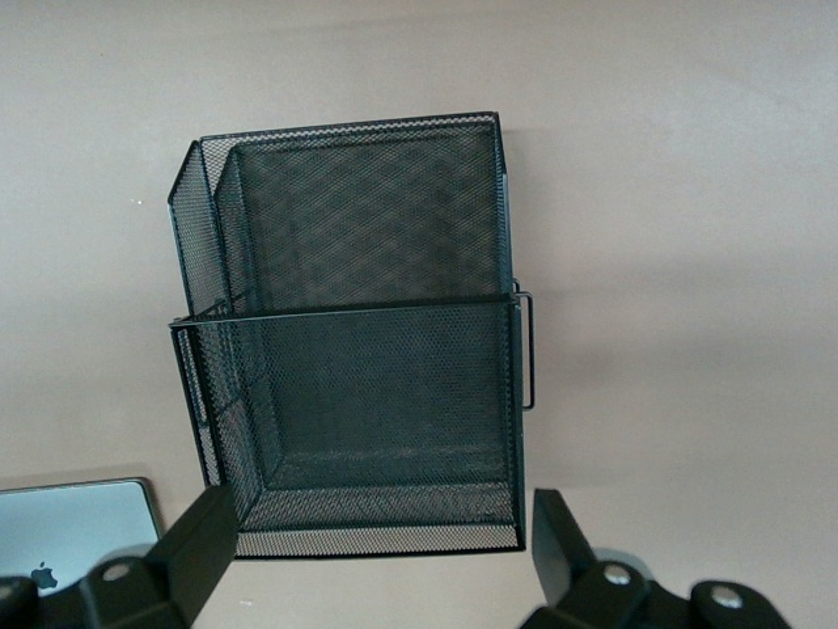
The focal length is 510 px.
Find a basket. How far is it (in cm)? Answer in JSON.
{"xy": [347, 341], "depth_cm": 51.1}
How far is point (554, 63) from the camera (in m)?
0.447
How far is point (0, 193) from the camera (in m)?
0.497
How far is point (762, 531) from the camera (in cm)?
54.7
